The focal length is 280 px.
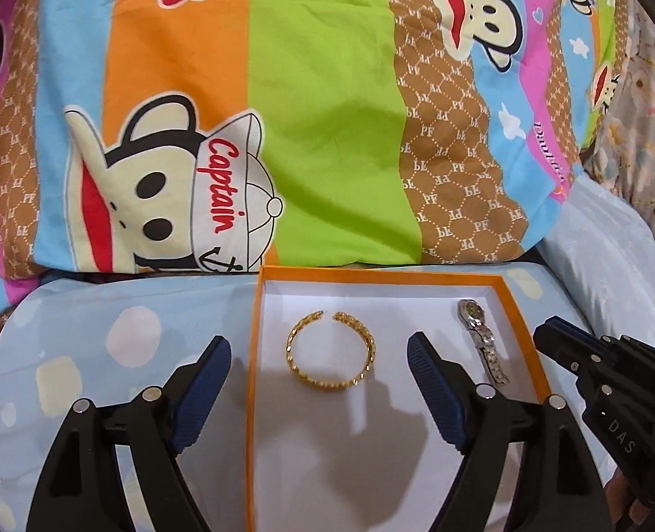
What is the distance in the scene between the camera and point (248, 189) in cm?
23.3

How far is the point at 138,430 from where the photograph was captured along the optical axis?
0.051 meters

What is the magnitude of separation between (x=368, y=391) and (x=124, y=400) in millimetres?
160

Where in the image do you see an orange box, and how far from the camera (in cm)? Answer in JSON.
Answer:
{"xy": [252, 351], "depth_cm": 14.3}

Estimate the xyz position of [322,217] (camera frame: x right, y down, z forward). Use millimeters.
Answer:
(-4, -45, 253)

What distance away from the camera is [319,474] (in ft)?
0.404

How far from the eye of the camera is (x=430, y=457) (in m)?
0.136

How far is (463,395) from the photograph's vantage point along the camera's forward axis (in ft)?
0.237

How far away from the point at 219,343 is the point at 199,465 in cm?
8.7

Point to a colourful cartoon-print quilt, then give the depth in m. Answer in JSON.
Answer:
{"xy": [317, 128], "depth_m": 0.218}

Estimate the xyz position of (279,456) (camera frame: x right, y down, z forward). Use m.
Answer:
(-0.026, 0.108, 0.127)

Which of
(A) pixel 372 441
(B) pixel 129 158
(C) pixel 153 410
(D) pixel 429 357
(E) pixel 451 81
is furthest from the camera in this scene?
(E) pixel 451 81

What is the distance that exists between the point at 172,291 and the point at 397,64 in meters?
0.301

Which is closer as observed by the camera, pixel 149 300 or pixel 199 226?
pixel 149 300

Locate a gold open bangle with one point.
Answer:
(331, 351)

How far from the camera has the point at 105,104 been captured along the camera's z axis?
0.136 meters

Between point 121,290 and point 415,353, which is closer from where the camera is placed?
point 415,353

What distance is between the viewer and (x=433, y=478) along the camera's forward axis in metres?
0.126

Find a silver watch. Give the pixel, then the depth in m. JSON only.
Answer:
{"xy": [482, 342], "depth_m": 0.193}

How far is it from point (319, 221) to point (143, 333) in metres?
0.179

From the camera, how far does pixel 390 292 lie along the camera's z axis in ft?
0.686
